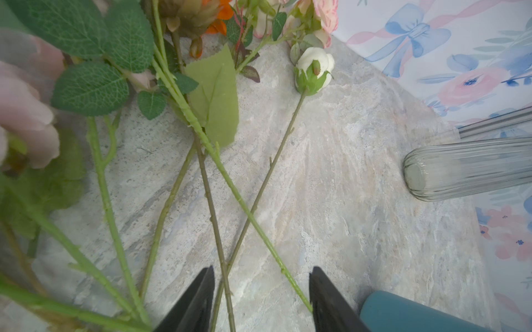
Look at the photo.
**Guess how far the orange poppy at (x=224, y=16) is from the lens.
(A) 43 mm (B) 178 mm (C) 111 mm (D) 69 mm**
(B)

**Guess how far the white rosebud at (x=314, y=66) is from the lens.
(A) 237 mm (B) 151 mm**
(A)

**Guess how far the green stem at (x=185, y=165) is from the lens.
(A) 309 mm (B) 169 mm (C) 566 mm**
(B)

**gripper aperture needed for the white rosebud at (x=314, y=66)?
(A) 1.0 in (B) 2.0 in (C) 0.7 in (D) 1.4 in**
(B)

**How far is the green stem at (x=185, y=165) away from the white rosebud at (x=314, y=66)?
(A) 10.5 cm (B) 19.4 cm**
(B)

